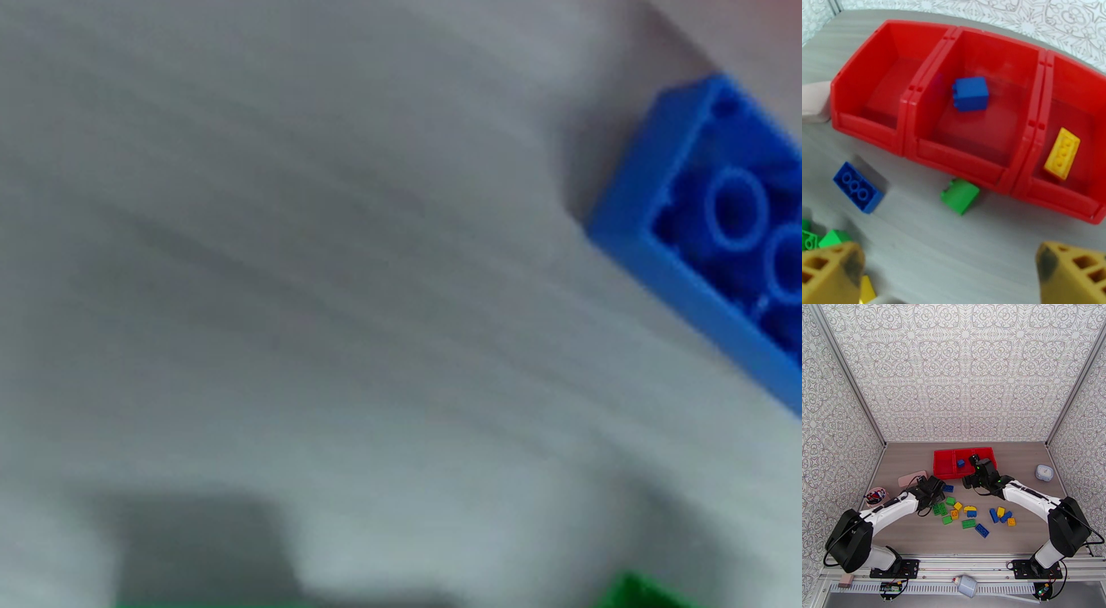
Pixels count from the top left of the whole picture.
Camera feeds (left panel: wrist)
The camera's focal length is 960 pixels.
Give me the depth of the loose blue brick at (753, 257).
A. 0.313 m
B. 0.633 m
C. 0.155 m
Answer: C
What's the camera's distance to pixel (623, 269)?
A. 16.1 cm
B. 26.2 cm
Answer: A
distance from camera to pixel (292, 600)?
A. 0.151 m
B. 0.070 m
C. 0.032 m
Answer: A
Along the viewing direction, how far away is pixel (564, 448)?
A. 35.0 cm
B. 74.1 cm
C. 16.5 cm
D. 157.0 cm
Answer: C
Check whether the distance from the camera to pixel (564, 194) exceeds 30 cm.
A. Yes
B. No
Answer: B
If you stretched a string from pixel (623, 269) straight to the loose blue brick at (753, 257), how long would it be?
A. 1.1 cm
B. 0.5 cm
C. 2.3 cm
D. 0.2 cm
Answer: C
